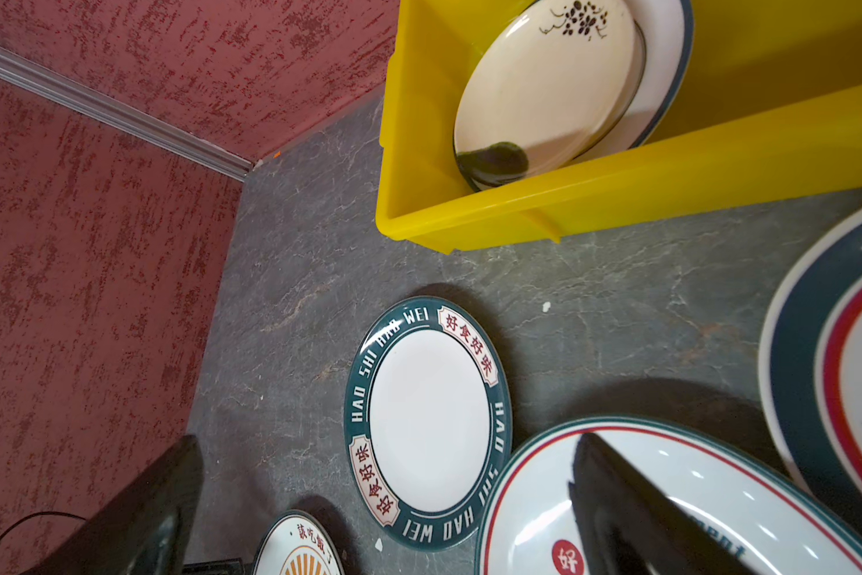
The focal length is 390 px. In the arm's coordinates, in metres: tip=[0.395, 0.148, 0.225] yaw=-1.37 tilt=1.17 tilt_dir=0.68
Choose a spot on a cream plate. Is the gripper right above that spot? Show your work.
Cream plate: at (549, 73)
Going straight down, the gripper lands at: (645, 467)
Error right in the picture ≈ 0.009 m (measured in the arm's xy plane; from this camera angle, the point appears left of the landing spot)
Error up in the picture ≈ 0.263 m
Picture right, in the arm's axes = (cos(yaw), sin(yaw)) = (cos(-1.37), sin(-1.37)) = (0.199, -0.980)
Picture up, in the arm's axes = (-sin(yaw), cos(yaw)) = (0.980, 0.199)
Move = error right × picture right + error up × picture up = 0.009 × (0.199, -0.980) + 0.263 × (0.980, 0.199) = (0.260, 0.044) m
Target = tip + move = (0.395, 0.148) + (0.260, 0.044) = (0.655, 0.192) m
Distance to move = √(0.260² + 0.044²) = 0.264 m
Lined up (within 0.02 m)? 0.264 ≥ 0.02, so no
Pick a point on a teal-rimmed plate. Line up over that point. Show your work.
Teal-rimmed plate: at (670, 36)
Going straight down, the gripper lands at: (645, 467)
Error right in the picture ≈ 0.084 m
Error up in the picture ≈ 0.213 m
Picture right, in the arm's axes = (cos(yaw), sin(yaw)) = (cos(-1.37), sin(-1.37)) = (0.199, -0.980)
Picture up, in the arm's axes = (-sin(yaw), cos(yaw)) = (0.980, 0.199)
Move = error right × picture right + error up × picture up = 0.084 × (0.199, -0.980) + 0.213 × (0.980, 0.199) = (0.225, -0.040) m
Target = tip + move = (0.395, 0.148) + (0.225, -0.040) = (0.620, 0.108) m
Distance to move = √(0.225² + (-0.040)²) = 0.229 m
Lined up to begin with (within 0.02 m)? 0.229 ≥ 0.02, so no
